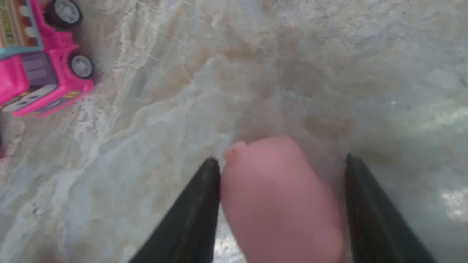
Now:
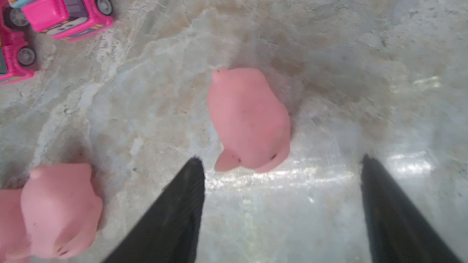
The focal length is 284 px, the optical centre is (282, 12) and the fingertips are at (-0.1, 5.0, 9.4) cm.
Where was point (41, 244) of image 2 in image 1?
out of view
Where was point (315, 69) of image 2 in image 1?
[368, 128]
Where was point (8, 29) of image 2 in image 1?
out of view
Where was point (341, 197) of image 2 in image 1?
out of view
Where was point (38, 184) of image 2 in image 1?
out of view
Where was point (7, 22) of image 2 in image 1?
out of view
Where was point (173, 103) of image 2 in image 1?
[174, 192]
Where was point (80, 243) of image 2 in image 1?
out of view
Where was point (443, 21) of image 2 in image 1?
out of view
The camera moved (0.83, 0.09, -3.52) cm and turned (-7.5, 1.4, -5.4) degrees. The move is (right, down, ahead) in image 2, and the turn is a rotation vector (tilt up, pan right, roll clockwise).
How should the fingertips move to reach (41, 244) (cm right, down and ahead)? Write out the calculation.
Match in image 1: out of view, so can't triangulate
Depth ≈ 14.1 cm
Right of the camera ≈ -12.0 cm
Down from the camera ≈ 10.9 cm
From the fingertips = (right, down, depth) - fingertips = (-12.0, 10.9, 14.1) - (-0.1, 5.0, 9.4) = (-11.9, 5.9, 4.7) cm
If I closed now, would that point be between the fingertips? no
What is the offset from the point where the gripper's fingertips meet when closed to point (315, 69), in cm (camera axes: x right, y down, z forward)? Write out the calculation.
Match in image 1: (368, 128)
Lens distortion: small
Without the rotation = (368, 128) rotated by (7.5, -1.4, 5.4) degrees = (348, 93)
Disparity in x = 348 - 315 = 33 px
Pixels from centre = 348 - 282 = 66 px
Depth = (focal length * move right - pixels from centre * move ahead) / disparity = (284 * 0.83 - 66 * (-3.52)) / 33 = (235.72 - (-232.32)) / 33 = 468.04 / 33 = 14.2 cm
Right of the camera ≈ 1.7 cm
Down from the camera ≈ 2.7 cm
From the fingertips = (right, down, depth) - fingertips = (1.7, 2.7, 14.2) - (-0.1, 5.0, 9.4) = (1.8, -2.3, 4.8) cm
If I closed now, would that point be between the fingertips? no
